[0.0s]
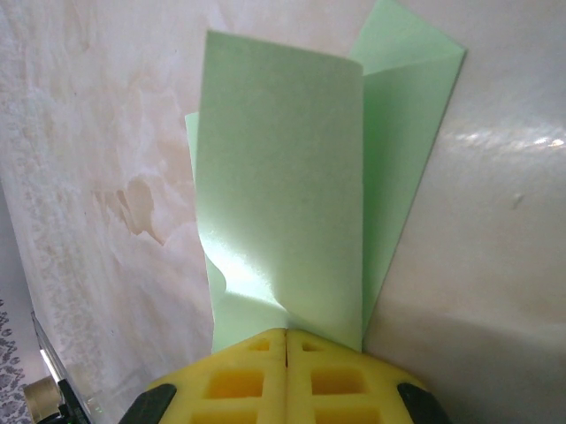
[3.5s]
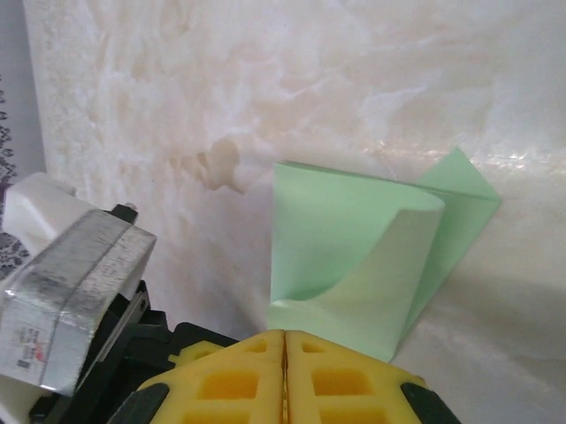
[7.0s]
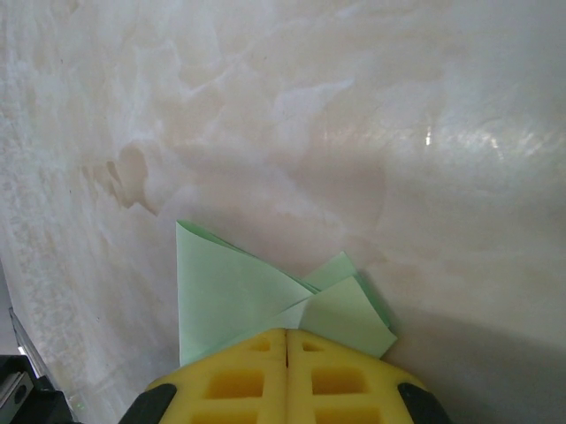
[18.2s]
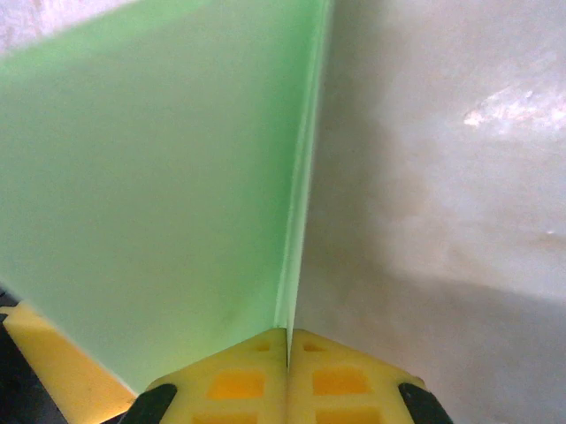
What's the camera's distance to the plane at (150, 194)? 9.0 cm
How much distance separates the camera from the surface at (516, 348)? 6.6 cm
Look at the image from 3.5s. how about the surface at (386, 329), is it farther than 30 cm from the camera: no
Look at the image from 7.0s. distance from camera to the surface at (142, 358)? 18.2 cm
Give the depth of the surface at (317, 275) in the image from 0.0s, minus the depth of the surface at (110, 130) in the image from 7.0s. -7.4 cm
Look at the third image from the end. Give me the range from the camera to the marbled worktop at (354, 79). 11.3 cm
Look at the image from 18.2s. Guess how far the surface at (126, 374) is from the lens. 10.6 cm
